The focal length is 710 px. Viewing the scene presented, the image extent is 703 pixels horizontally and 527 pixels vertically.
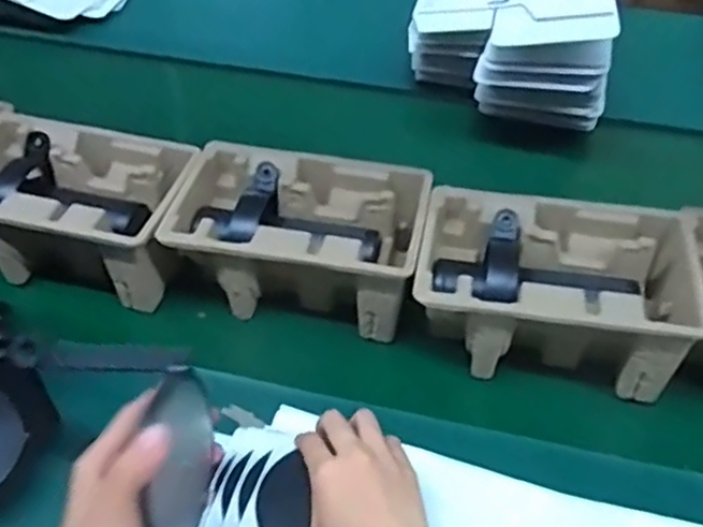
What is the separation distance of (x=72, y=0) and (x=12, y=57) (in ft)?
0.519

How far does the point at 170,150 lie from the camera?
2.292 ft

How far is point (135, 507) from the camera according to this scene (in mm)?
358

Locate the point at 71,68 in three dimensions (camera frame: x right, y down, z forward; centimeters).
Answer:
(-48.2, -33.6, 121.3)

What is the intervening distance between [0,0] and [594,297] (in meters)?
1.027

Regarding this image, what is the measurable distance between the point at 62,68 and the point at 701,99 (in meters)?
1.049

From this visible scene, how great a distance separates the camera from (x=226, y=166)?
2.310ft

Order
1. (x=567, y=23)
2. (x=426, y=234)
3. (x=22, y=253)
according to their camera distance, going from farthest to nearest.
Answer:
(x=567, y=23) → (x=22, y=253) → (x=426, y=234)

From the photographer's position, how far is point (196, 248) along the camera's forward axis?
60.1cm

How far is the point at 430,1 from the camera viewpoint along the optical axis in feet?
3.299

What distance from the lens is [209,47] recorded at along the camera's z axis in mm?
1100

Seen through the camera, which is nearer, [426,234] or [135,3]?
[426,234]

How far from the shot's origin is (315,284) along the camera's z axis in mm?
663

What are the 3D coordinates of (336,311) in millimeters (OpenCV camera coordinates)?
(-15, 47, 683)

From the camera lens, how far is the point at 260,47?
3.641ft

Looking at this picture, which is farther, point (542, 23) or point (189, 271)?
point (542, 23)

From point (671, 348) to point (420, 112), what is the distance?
1.909 feet

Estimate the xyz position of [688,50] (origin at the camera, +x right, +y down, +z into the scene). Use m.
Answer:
(0.520, -0.328, 1.091)

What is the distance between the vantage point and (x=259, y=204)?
2.105 ft

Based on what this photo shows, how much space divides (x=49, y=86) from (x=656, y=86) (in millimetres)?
1023

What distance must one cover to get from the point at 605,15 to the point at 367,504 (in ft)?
2.230

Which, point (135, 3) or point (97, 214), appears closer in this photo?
point (97, 214)

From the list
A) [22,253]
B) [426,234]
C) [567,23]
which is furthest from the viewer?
[567,23]
